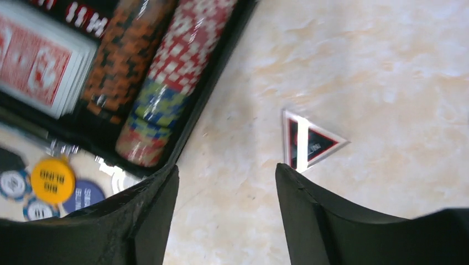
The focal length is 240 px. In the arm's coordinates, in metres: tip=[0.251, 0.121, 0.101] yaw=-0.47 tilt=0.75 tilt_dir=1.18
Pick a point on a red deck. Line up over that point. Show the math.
Red deck: at (36, 61)
Spot straight below the gripper: (236, 144)
Offset right in the image ~ -0.170 m
Offset up in the image ~ 0.075 m
Image right, in the arm's axes = (cos(yaw), sin(yaw)) = (cos(-0.47), sin(-0.47)) = (0.892, -0.453)
Image up, in the arm's axes = (-sin(yaw), cos(yaw)) = (0.453, 0.892)
Move = offset right * image right + offset up * image up = -0.170 * (0.892, -0.453) + 0.075 * (0.453, 0.892) = (-0.118, 0.144) m
Goal = tip + move = (0.251, 0.121) + (-0.118, 0.144) = (0.133, 0.265) m
Length of the move = sqrt((-0.118)**2 + 0.144**2) = 0.186 m
Lined up before the move (within 0.02 m)? 0.186 >= 0.02, so no
